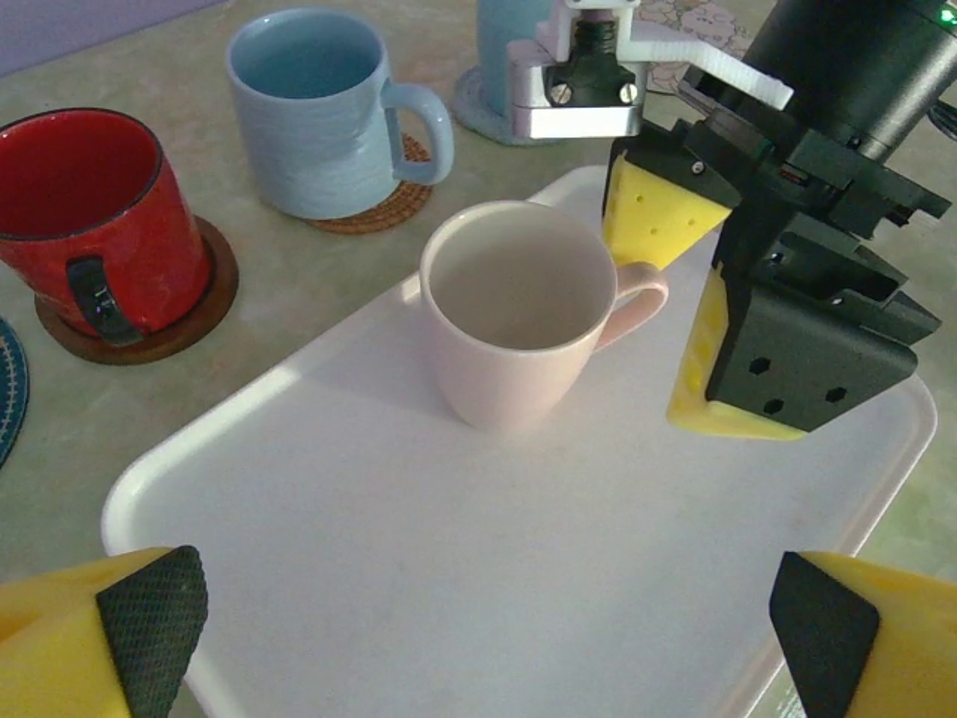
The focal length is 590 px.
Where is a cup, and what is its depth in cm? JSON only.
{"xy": [524, 284], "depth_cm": 29.3}
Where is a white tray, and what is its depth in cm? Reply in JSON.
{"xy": [410, 564], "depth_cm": 27.6}
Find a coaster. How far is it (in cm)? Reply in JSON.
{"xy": [181, 335], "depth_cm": 32.5}
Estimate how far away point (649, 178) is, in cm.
25.5
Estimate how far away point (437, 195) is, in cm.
40.7
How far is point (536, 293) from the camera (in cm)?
29.2
